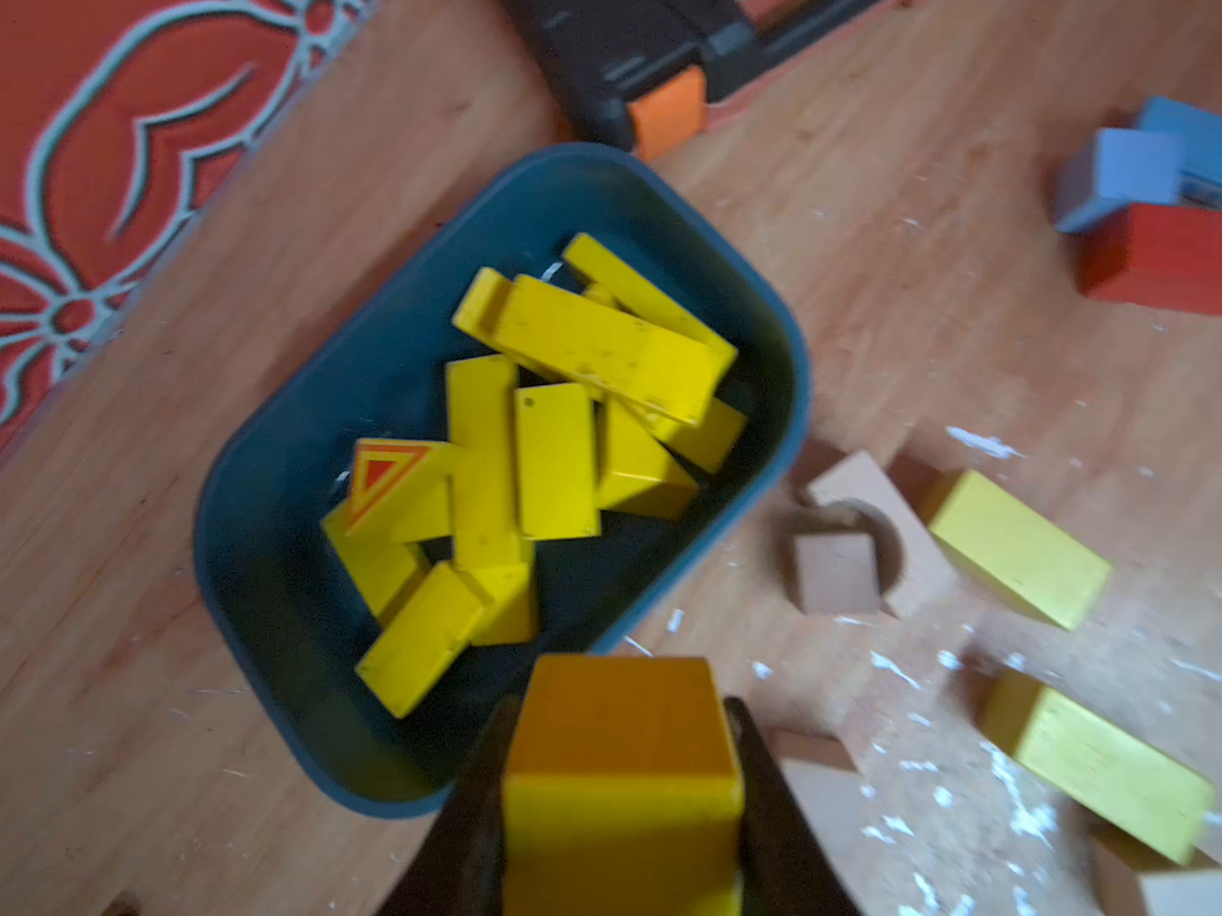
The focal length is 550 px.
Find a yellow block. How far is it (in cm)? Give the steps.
Position in the image: (1120, 776)
Opposite edges: (1075, 800), (1119, 728)
Size in pixels = sqrt((1119 - 1075)^2 + (800 - 728)^2) = 84 px
Real size ≈ 2.9 cm
Distance = focal length * real size / size in pixels = 550 * 2.9 / 84 = 19.0 cm
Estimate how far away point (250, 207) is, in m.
0.327
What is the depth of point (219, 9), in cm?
30.2
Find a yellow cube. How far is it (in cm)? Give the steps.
Position in the image: (620, 770)
Opposite edges: (502, 788), (742, 788)
Size in pixels = 742 - 502 = 240 px
Real size ≈ 3.0 cm
Distance = focal length * real size / size in pixels = 550 * 3.0 / 240 = 6.9 cm
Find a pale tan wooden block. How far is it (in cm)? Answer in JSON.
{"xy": [1147, 889], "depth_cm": 19.0}
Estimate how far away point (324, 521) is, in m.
0.271
